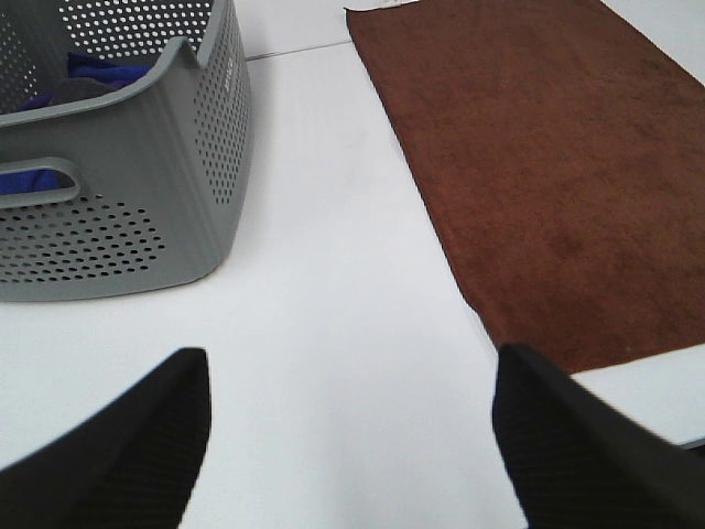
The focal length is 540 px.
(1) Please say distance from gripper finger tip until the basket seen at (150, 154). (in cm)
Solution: Approx. 28.3 cm
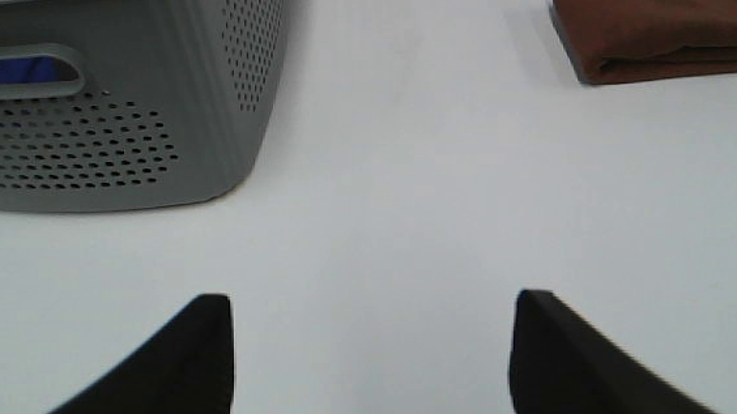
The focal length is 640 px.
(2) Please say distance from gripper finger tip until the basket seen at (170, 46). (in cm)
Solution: Approx. 27.8 cm
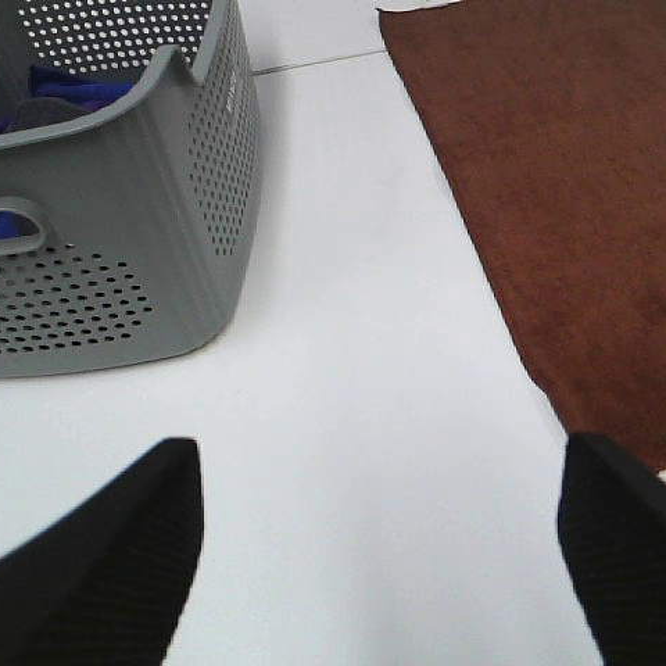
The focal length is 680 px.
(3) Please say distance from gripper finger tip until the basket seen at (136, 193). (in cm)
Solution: Approx. 28.3 cm
